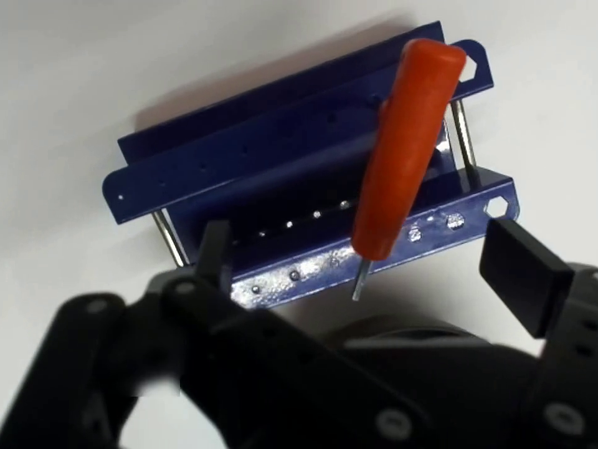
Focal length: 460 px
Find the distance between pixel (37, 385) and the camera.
7.9 cm
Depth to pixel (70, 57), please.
26.0 cm
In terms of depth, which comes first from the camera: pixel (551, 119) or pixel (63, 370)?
pixel (63, 370)
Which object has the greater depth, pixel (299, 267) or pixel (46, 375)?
pixel (299, 267)
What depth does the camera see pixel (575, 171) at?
29.1 cm
